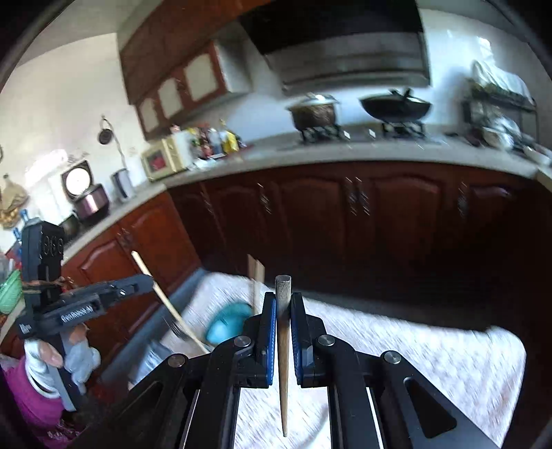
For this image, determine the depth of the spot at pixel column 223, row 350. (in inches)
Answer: approximately 2.7 inches
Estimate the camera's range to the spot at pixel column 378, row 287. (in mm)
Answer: approximately 952 millimeters
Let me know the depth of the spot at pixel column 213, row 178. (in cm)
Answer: approximately 103.2 centimeters
